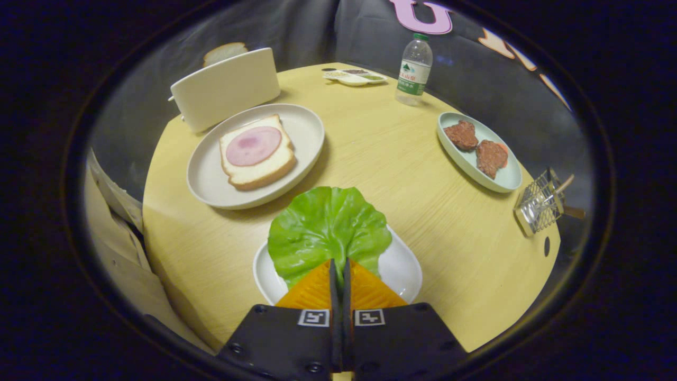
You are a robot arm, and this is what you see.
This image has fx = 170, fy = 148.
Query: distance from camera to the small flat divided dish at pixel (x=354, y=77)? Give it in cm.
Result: 36.9 centimeters
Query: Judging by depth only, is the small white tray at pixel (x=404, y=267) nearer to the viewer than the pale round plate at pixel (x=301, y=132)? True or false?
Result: true
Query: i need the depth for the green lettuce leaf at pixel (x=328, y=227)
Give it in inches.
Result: 6.0 inches
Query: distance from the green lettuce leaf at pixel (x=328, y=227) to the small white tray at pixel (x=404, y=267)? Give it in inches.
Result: 3.3 inches
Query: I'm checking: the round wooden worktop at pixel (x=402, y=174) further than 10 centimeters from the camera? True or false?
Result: true
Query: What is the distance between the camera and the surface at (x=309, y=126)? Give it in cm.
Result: 23.3 centimeters
